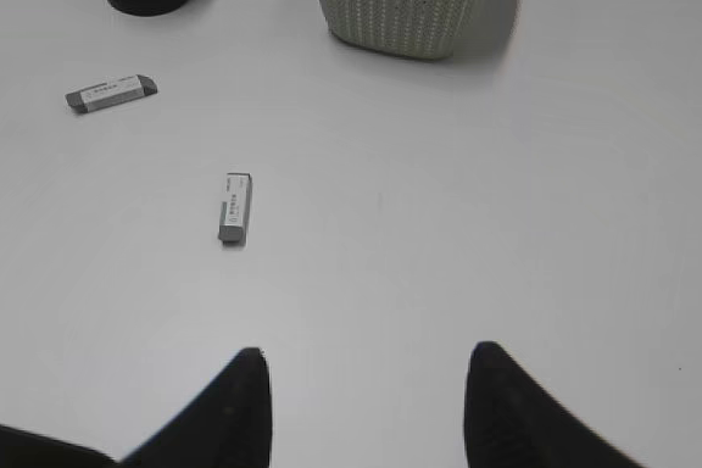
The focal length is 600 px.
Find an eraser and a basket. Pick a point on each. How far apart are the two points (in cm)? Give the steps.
Eraser: pixel (133, 88), depth ≈ 45.5 cm
Basket: pixel (406, 27), depth ≈ 47.4 cm
Gap in the image plane ≈ 21.4 cm
Depth gap = 47.4 − 45.5 = 1.9 cm
Total distance = √(gap in the image plane² + depth gap²) = √(21.4² + 1.9²) = 21.5 cm
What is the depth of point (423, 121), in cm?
47.0
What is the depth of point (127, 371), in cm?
34.6
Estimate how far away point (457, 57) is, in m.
0.512
